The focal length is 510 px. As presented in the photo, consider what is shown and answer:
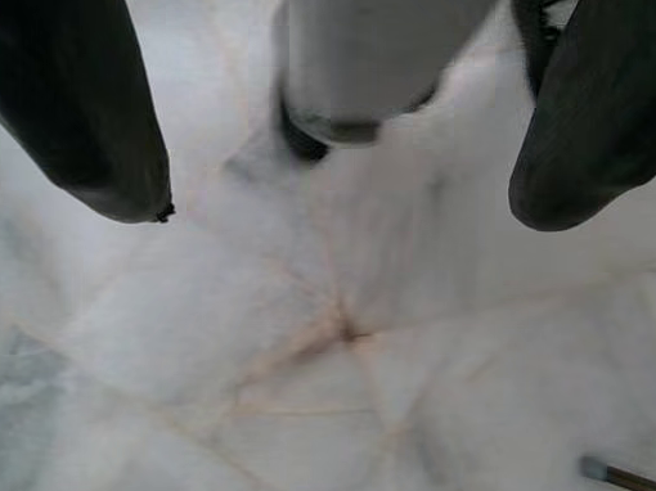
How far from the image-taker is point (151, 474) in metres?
0.622

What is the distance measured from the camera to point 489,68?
24.86 inches

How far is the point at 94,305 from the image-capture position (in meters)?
0.615

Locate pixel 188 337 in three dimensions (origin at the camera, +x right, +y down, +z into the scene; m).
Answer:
(-0.170, 0.112, 0.619)

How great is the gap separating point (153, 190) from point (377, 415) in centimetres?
59.0

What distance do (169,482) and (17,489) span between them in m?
0.187

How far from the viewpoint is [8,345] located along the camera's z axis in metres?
0.614

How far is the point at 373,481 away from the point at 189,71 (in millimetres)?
547

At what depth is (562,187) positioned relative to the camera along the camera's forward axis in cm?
8.6

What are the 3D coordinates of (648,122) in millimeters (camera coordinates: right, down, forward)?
(42, -16, 67)

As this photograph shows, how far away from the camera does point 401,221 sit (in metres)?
0.625

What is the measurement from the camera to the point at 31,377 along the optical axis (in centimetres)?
61.5

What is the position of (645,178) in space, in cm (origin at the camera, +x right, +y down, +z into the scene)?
(4.7, -1.0, 7.5)

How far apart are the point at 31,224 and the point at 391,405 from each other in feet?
1.607

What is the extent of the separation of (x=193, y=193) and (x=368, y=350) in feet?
0.937

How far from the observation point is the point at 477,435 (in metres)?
0.636

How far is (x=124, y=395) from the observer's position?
619 mm

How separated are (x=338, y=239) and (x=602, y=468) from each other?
0.444 m
